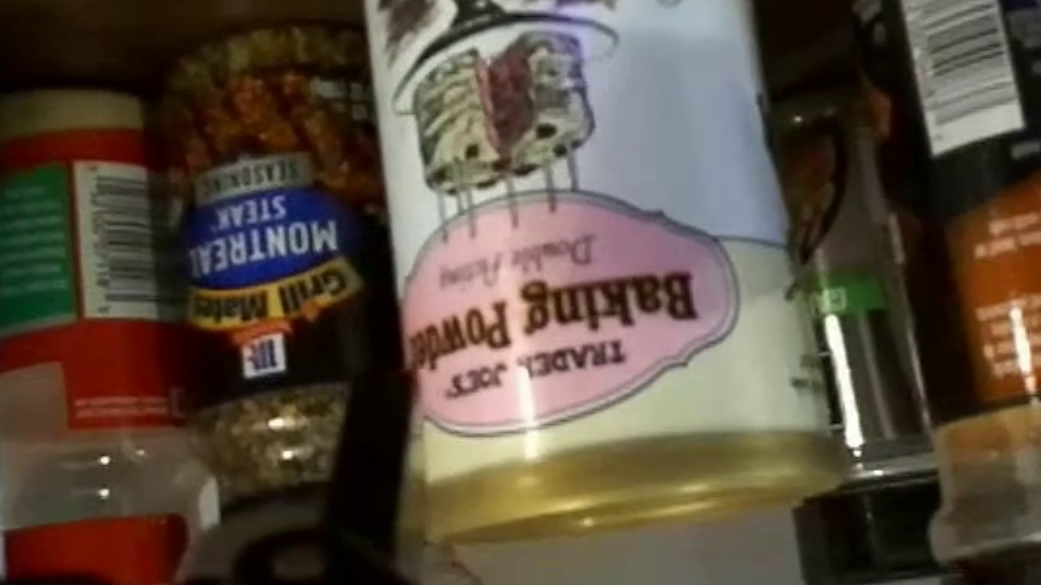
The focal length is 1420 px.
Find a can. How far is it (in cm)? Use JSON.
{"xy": [601, 175], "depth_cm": 20.5}
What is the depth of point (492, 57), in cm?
21.2
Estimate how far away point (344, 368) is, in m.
0.252
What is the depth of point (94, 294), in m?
0.269
